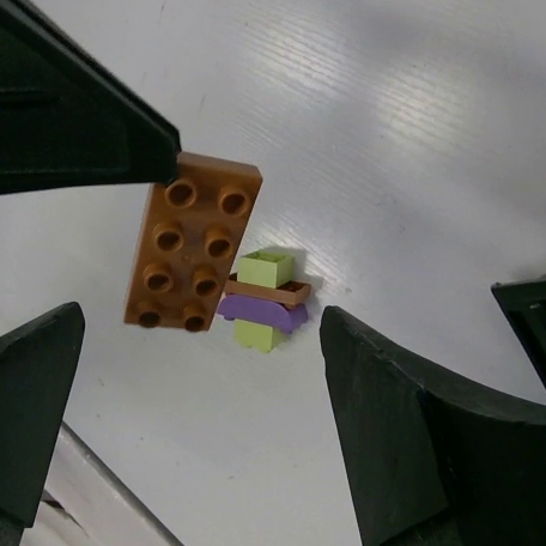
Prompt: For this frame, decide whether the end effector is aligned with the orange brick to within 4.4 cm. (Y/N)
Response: Y

